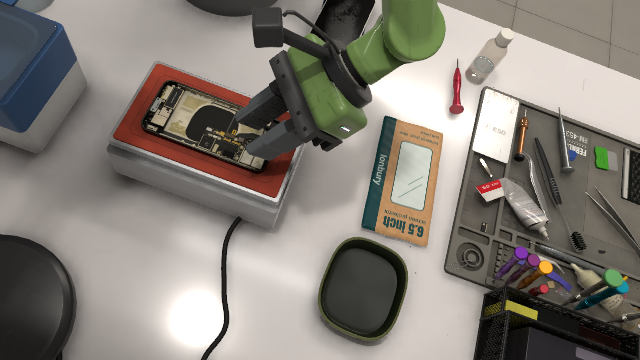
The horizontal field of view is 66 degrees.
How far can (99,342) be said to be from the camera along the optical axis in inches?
20.15

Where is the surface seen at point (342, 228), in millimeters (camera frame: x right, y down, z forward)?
(28, 60, 610)

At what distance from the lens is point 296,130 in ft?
1.490

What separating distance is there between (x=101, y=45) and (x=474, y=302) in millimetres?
587

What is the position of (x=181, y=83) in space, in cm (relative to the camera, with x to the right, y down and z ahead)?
(-15.7, -11.0, 55.7)

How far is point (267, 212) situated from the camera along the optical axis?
21.32 inches

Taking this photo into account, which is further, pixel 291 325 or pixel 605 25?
pixel 605 25

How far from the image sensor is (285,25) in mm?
724

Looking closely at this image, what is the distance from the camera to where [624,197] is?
2.288ft

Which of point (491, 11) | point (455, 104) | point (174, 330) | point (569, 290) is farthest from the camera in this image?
point (491, 11)

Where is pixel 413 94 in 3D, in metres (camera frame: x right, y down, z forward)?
(0.136, -0.125, 0.713)

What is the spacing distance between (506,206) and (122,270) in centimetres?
49.0

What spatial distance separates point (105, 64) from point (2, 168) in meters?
0.181

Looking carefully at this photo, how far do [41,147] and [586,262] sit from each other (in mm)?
689

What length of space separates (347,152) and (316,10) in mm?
243

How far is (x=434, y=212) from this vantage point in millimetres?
641

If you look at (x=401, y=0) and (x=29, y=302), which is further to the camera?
(x=29, y=302)

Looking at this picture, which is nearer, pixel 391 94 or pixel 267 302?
pixel 267 302

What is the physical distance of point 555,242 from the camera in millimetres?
651

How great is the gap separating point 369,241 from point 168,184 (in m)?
0.245

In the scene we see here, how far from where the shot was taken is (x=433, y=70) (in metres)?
0.738

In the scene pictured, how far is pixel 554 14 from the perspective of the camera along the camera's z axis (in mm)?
1949

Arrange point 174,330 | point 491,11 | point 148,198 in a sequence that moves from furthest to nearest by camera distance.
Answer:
point 491,11
point 148,198
point 174,330
